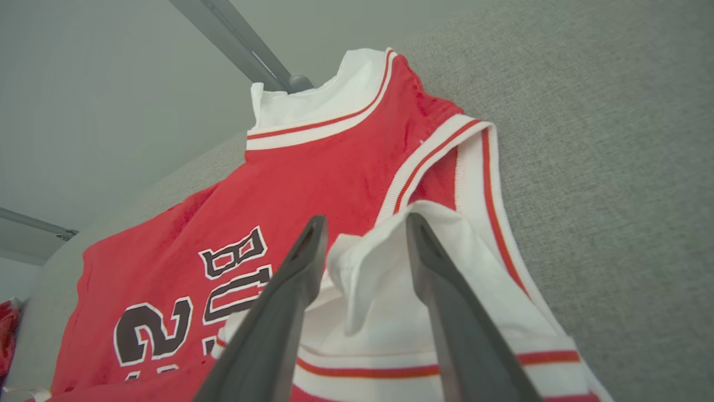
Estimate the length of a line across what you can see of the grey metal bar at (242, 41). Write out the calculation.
True size ≈ 7.2 cm
Opposite edges: (227, 57), (254, 30)
Size in pixels = √((254 − 227)² + (57 − 30)²) = 38 px
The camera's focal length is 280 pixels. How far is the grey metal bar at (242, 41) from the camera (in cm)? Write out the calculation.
Distance from the camera = focal length × true size / size in pixels = 280 × 7.2 / 38 = 53.1 cm
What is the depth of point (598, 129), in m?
0.129
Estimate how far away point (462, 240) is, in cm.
12.2
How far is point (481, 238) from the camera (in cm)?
12.2
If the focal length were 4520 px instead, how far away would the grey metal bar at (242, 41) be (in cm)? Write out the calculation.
Distance from the camera = focal length × true size / size in pixels = 4520 × 7.2 / 38 = 856.4 cm
